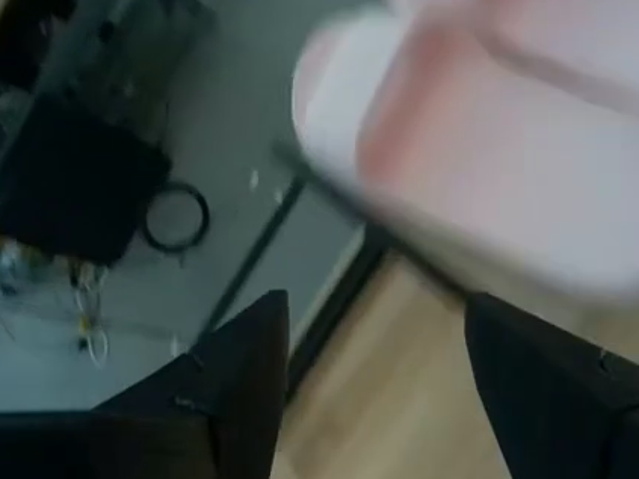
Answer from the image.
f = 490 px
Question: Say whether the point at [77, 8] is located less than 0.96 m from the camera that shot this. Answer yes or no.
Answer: No.

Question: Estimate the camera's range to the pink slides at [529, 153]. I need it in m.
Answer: 0.21 m.

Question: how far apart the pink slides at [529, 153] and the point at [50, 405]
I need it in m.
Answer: 2.62 m.

